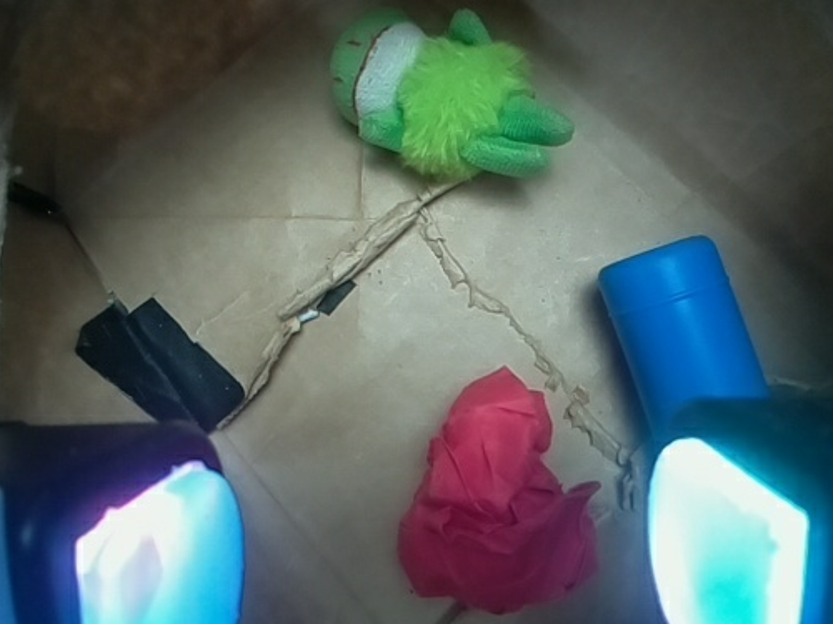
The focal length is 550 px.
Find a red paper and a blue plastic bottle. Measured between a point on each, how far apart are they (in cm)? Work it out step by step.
Red paper: pixel (493, 503), depth ≈ 12.4 cm
Blue plastic bottle: pixel (680, 330), depth ≈ 14.1 cm
Gap in the image plane ≈ 6.3 cm
Depth gap = 14.1 - 12.4 = 1.7 cm
Total distance = sqrt(gap in the image plane^2 + depth gap^2) = sqrt(6.3^2 + 1.7^2) = 6.5 cm
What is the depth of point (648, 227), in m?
0.176
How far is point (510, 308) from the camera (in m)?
0.176
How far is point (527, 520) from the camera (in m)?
0.123
